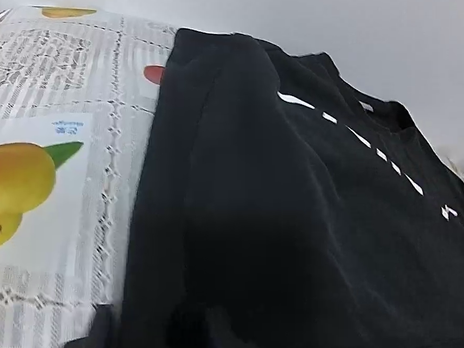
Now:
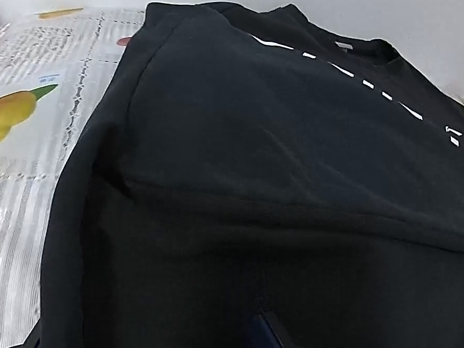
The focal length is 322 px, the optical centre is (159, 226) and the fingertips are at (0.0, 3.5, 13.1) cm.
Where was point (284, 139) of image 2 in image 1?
[346, 263]
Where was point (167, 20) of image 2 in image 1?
[205, 58]
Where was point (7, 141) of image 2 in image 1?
[18, 239]
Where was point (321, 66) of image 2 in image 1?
[344, 136]
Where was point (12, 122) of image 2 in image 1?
[24, 207]
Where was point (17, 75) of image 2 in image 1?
[16, 103]
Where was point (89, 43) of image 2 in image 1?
[109, 67]
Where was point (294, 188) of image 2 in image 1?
[352, 329]
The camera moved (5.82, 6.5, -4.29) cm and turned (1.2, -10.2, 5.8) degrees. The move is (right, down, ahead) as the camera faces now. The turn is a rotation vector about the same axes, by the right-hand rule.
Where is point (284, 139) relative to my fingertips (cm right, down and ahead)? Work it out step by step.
Match in image 1: (346, 263)
Lens distortion: too large to triangulate
Estimated depth: about 17.9 cm
Right of the camera: about 7.5 cm
Down from the camera: about -5.3 cm
Offset = (right, down, depth) - fingertips = (7.5, -5.3, 17.9) - (0.0, 3.5, 13.1) = (7.5, -8.8, 4.8) cm
Between the fingers? no
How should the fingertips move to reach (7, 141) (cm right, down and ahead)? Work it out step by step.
Match in image 1: (18, 239)
Lens distortion: too large to triangulate
Estimated depth: about 18.4 cm
Right of the camera: about -9.7 cm
Down from the camera: about -5.5 cm
Offset = (right, down, depth) - fingertips = (-9.7, -5.5, 18.4) - (0.0, 3.5, 13.1) = (-9.7, -9.0, 5.3) cm
Between the fingers? no
